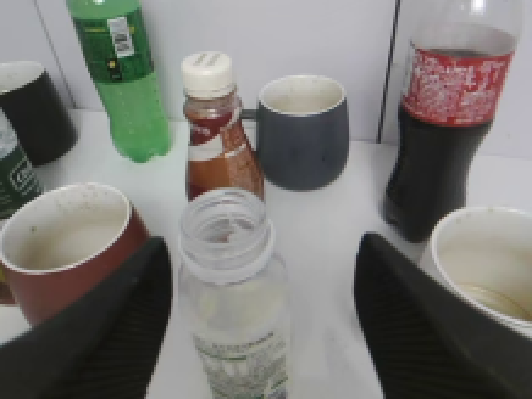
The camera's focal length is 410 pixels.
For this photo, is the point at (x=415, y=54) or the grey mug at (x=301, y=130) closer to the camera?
point at (x=415, y=54)

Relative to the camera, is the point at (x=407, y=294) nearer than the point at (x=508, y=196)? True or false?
true

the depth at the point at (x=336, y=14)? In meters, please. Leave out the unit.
0.370

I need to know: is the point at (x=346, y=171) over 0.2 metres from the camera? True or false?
true

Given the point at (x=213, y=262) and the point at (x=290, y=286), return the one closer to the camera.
point at (x=213, y=262)

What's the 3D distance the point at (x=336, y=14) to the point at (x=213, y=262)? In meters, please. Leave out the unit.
0.294

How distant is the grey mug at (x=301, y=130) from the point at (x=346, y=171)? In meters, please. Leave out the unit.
0.089

